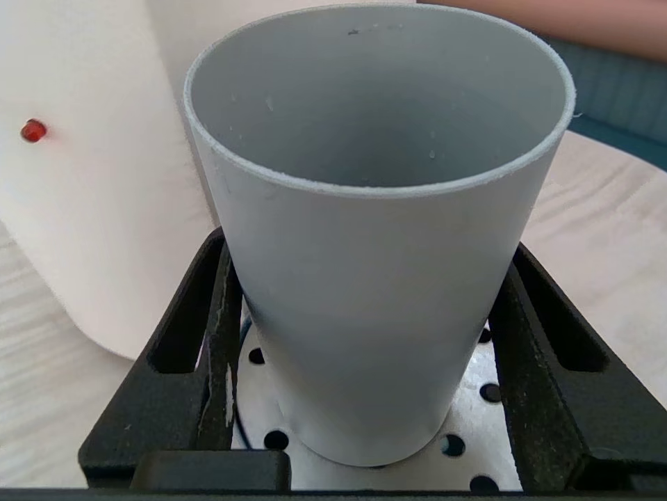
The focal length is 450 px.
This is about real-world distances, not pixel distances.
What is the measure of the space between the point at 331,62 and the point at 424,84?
25mm

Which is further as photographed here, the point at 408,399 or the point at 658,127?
the point at 658,127

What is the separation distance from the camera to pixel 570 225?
11.86 inches

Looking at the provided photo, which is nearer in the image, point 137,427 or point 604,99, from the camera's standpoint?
point 137,427

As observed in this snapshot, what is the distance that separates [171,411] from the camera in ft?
0.258

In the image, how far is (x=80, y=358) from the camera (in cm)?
25.5

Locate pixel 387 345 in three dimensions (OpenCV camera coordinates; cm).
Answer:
(1.1, 2.0, 9.4)

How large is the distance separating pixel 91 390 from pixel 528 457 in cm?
22.6

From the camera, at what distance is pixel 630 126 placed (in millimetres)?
966

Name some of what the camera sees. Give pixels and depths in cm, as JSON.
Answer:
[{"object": "cup", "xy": [372, 277], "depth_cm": 7.8}, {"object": "tray", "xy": [526, 390], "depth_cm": 9.6}]

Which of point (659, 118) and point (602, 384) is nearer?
point (602, 384)

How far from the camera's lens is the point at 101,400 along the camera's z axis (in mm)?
233

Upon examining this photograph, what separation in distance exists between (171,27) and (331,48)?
4.4 centimetres

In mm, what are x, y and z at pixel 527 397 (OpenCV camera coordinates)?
(41, 31, 96)

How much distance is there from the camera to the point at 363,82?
124mm

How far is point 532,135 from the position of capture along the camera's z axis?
4.02 inches

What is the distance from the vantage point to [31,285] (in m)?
0.309

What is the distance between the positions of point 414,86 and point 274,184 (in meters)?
0.071
